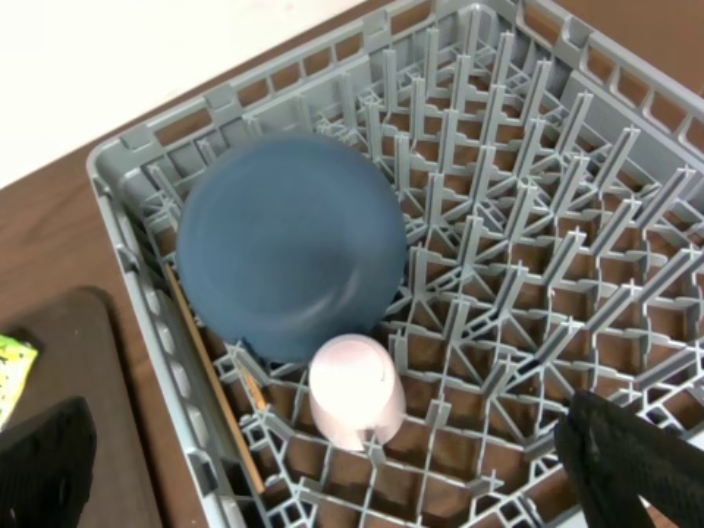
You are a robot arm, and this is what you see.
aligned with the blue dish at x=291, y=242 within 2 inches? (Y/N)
N

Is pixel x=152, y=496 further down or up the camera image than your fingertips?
Down

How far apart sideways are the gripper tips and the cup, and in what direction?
Right: 0.9 inches

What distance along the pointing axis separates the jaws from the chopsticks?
10.3 inches

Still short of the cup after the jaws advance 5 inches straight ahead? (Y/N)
Y

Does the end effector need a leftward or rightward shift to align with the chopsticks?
Left

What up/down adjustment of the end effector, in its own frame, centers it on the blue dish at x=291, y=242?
Down: 2.6 inches

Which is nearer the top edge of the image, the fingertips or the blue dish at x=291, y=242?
The blue dish at x=291, y=242

